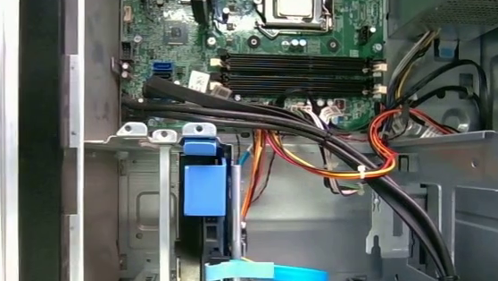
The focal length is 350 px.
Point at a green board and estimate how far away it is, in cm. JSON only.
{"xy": [161, 29], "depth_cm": 32.2}
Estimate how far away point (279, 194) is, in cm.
34.8
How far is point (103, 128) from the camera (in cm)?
27.5
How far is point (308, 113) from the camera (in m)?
0.30
